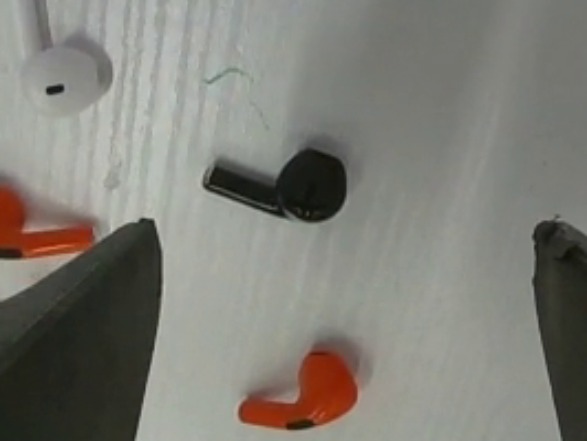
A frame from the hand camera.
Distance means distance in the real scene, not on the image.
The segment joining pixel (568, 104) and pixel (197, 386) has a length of 4.6 in.
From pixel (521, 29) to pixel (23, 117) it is 4.5 in.
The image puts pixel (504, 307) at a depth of 8.0 in.
